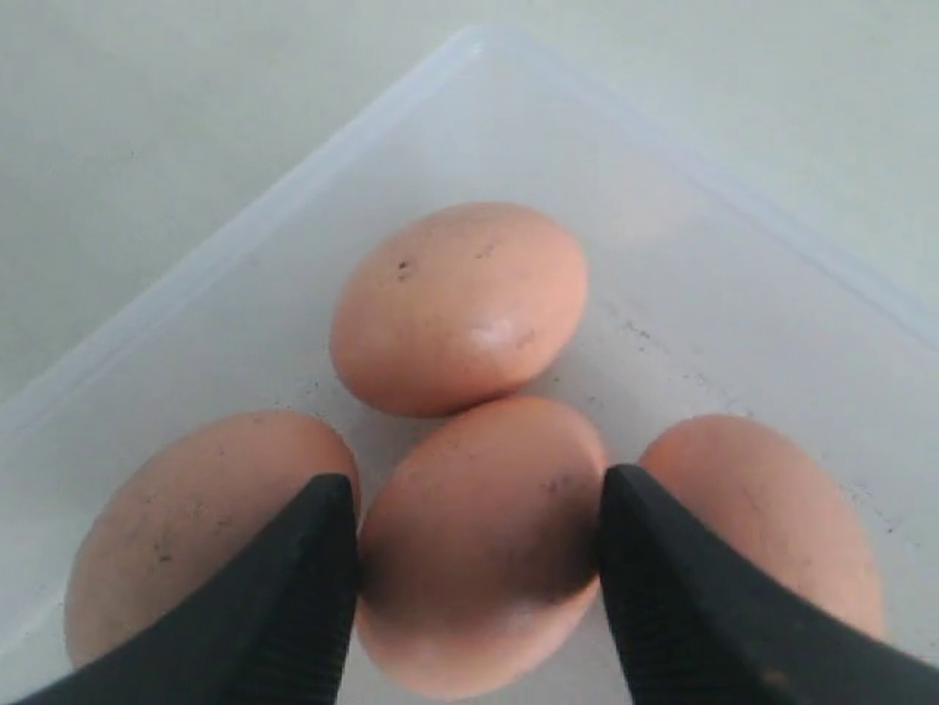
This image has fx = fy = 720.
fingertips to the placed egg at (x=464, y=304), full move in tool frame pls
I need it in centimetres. left: 0.2 centimeters, up: 3.1 centimeters, forward: 2.4 centimeters
